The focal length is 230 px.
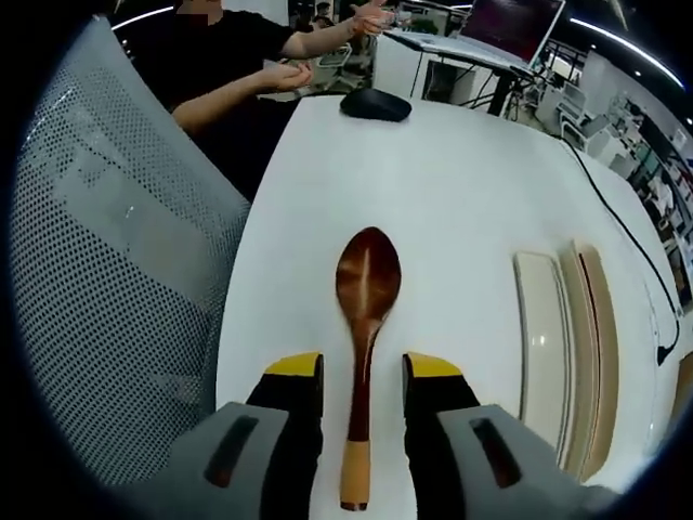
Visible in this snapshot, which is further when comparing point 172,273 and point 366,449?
point 172,273

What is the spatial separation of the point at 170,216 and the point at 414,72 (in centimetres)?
199.2

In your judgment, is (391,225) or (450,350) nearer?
(450,350)

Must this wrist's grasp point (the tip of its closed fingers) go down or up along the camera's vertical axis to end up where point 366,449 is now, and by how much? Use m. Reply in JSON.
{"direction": "down", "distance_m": 0.049}

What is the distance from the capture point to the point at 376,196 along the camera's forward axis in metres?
0.19

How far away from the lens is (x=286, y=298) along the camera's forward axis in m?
0.14

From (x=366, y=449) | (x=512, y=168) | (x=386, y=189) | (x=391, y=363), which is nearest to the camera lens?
(x=366, y=449)

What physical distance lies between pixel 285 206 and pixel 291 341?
0.11m

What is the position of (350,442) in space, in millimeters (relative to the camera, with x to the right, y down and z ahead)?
(-4, 99, 90)

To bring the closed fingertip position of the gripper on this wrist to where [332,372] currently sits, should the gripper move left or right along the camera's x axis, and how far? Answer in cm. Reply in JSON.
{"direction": "left", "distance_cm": 2.5}

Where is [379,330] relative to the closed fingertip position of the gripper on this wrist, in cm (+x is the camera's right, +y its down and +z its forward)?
(0.2, -0.9, 0.3)

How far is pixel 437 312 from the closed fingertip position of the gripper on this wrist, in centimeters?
4.5

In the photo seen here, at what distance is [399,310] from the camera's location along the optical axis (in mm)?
138

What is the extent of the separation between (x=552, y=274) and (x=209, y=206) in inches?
11.95

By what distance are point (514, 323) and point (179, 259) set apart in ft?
0.81

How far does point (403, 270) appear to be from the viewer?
153 mm

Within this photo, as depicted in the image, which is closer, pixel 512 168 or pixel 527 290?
pixel 527 290

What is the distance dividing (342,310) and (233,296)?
77mm

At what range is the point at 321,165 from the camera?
8.36 inches

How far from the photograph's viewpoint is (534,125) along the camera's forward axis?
216.2cm

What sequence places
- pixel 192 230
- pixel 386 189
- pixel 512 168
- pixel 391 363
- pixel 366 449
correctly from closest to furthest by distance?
1. pixel 366 449
2. pixel 391 363
3. pixel 192 230
4. pixel 386 189
5. pixel 512 168

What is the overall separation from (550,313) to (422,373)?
0.14 metres

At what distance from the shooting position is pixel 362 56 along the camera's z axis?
6.603 ft

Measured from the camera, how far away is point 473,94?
133.5 centimetres

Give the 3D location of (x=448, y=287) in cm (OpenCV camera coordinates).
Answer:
(6.2, 2.3, 14.6)

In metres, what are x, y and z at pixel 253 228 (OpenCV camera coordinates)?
(-0.083, -0.020, 0.170)

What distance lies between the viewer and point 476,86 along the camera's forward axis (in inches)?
49.26
